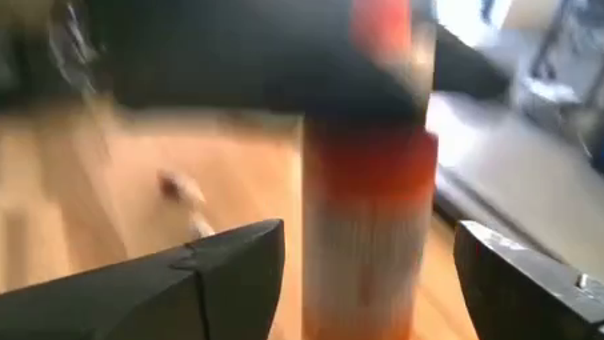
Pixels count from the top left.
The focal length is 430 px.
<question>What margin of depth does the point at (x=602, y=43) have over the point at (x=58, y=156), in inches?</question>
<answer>95.5</answer>
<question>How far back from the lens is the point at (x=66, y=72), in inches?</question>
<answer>23.5</answer>
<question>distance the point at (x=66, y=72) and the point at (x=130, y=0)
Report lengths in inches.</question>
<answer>22.7</answer>
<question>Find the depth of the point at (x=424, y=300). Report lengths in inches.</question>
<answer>15.3</answer>
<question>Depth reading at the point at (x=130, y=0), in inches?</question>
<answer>3.9</answer>
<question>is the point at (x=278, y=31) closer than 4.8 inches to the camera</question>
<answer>yes</answer>
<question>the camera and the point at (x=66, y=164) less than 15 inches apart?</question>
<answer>no</answer>
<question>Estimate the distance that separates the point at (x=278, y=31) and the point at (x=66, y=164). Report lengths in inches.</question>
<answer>18.0</answer>
